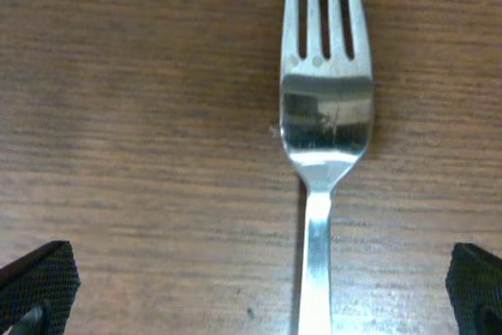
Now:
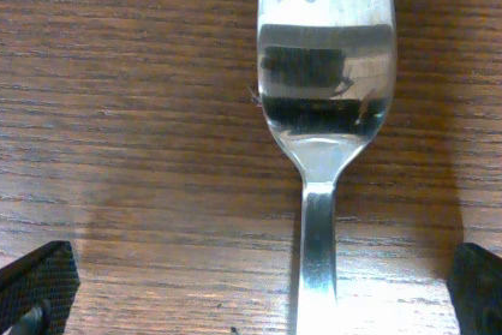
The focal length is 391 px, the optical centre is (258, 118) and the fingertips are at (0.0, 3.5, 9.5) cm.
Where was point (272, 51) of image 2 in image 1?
[289, 98]
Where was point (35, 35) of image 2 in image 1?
[106, 80]
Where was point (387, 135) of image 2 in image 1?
[367, 159]
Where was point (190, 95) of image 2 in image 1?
[222, 127]
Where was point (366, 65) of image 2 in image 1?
[355, 110]
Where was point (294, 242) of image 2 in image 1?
[298, 240]
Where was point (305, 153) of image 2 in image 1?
[311, 171]
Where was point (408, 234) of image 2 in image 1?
[383, 233]
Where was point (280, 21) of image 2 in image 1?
[296, 78]
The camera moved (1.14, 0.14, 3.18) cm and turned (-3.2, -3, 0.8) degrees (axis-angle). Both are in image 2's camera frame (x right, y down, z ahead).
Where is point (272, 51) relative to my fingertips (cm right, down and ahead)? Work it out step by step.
In image 1: (289, 98)
Lens distortion: small
With the camera's turn undone = (289, 98) rotated by (3.2, 3, -0.8) degrees = (309, 75)
Disparity in x = 309 − 272 = 37 px
Pixels from centre = 309 − 258 = 51 px
Depth = (focal length × move right − pixels from centre × move ahead) / disparity = (391 × 1.14 − 51 × 3.18) / 37 = (445.74 − 162.18) / 37 = 283.56 / 37 = 7.7 cm
Right of the camera = (x − centre x) × depth / focal length = (272 − 258) × 7.7 / 391 = 0.3 cm
Down from the camera = (y − centre y) × depth / focal length = (51 − 118) × 7.7 / 391 = -1.3 cm
From the fingertips = (right, down, depth) − fingertips = (0.3, -1.3, 7.7) − (0.0, 3.5, 9.5) = (0.3, -4.8, -1.8) cm
Would the fingertips close on that exact spot? no
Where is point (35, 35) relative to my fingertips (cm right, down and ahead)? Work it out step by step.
In image 1: (106, 80)
Lens distortion: small
With the camera's turn undone = (106, 80) rotated by (3.2, 3, -0.8) degrees = (128, 61)
Disparity in x = 128 − 35 = 93 px
Pixels from centre = 128 − 258 = -130 px
Depth = (focal length × move right − pixels from centre × move ahead) / disparity = (391 × 1.14 − (-130) × 3.18) / 93 = (445.74 − (-413.4)) / 93 = 859.14 / 93 = 9.2 cm
Right of the camera = (x − centre x) × depth / focal length = (35 − 258) × 9.2 / 391 = -5.2 cm
Down from the camera = (y − centre y) × depth / focal length = (35 − 118) × 9.2 / 391 = -2.0 cm
From the fingertips = (right, down, depth) − fingertips = (-5.2, -2.0, 9.2) − (0.0, 3.5, 9.5) = (-5.2, -5.5, -0.3) cm
Would the fingertips close on that exact spot? no
